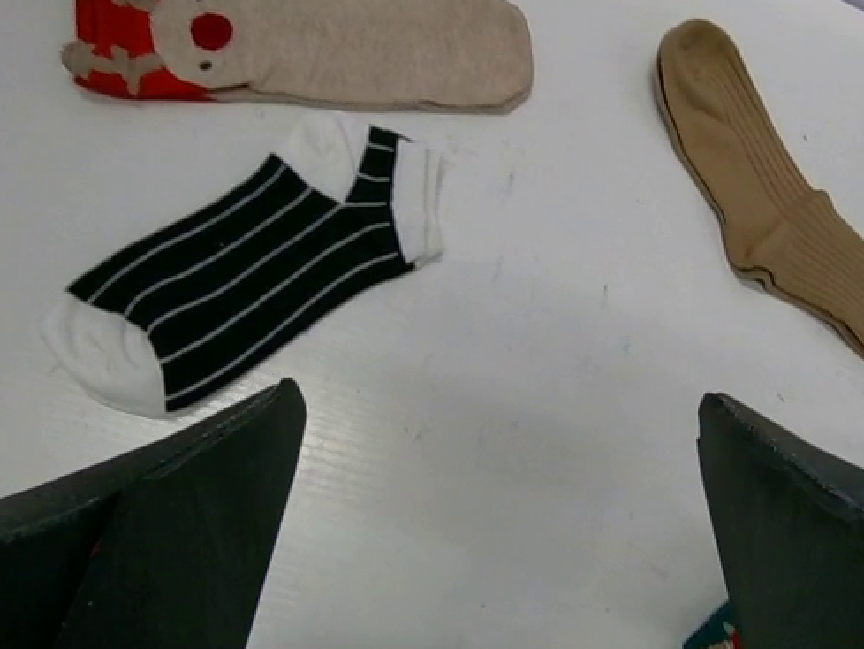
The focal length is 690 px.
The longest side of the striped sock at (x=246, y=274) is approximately 20.7 centimeters.
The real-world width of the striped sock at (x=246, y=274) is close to 8.0 centimeters.
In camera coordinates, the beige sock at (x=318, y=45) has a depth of 38.4 centimeters.
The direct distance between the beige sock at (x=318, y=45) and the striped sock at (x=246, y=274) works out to 14.1 centimeters.
